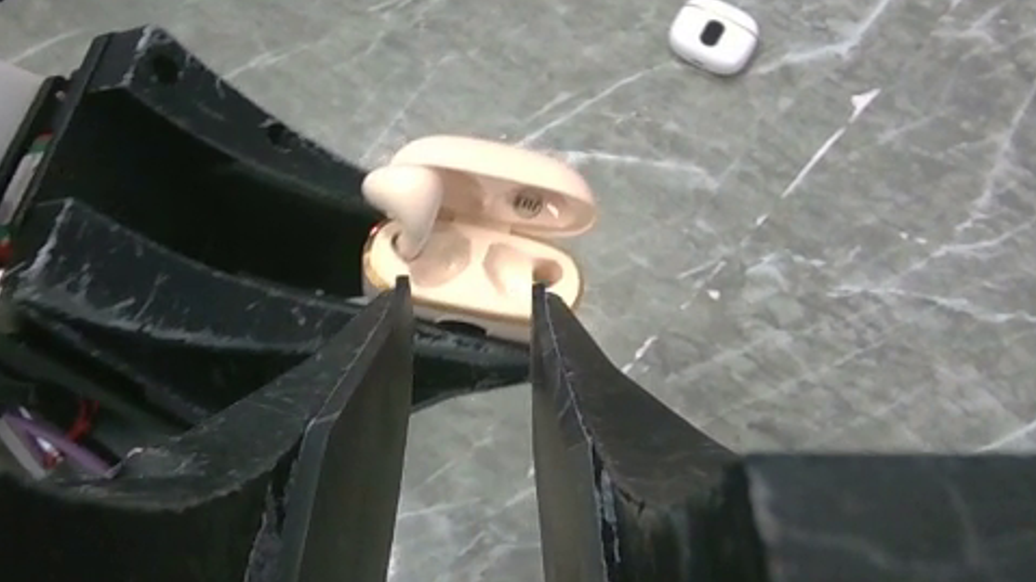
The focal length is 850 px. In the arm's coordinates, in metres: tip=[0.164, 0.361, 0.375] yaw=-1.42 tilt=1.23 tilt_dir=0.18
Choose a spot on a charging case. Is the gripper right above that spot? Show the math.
Charging case: pixel (511, 200)
Spot straight below the gripper: (501, 370)
Error right in the image ≈ 0.005 m
Error up in the image ≈ 0.039 m
Image right, in the arm's axes = (cos(yaw), sin(yaw)) = (cos(-1.42), sin(-1.42)) = (0.150, -0.989)
Image up, in the arm's axes = (-sin(yaw), cos(yaw)) = (0.989, 0.150)
Move = error right × image right + error up × image up = 0.005 × (0.150, -0.989) + 0.039 × (0.989, 0.150) = (0.039, 0.001) m
Target = tip + move = (0.164, 0.361) + (0.039, 0.001) = (0.203, 0.362) m
Length of the move = √(0.039² + 0.001²) = 0.039 m
Lined up (within 0.02 m)? 0.039 ≥ 0.02, so no
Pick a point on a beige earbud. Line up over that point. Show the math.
Beige earbud: pixel (405, 193)
Spot straight below the gripper: (501, 370)
Error right in the image ≈ -0.018 m
Error up in the image ≈ 0.035 m
Image right, in the arm's axes = (cos(yaw), sin(yaw)) = (cos(-1.42), sin(-1.42)) = (0.150, -0.989)
Image up, in the arm's axes = (-sin(yaw), cos(yaw)) = (0.989, 0.150)
Move = error right × image right + error up × image up = -0.018 × (0.150, -0.989) + 0.035 × (0.989, 0.150) = (0.032, 0.023) m
Target = tip + move = (0.164, 0.361) + (0.032, 0.023) = (0.196, 0.384) m
Length of the move = √(0.032² + 0.023²) = 0.039 m
Lined up before moving (within 0.02 m)? 0.039 ≥ 0.02, so no
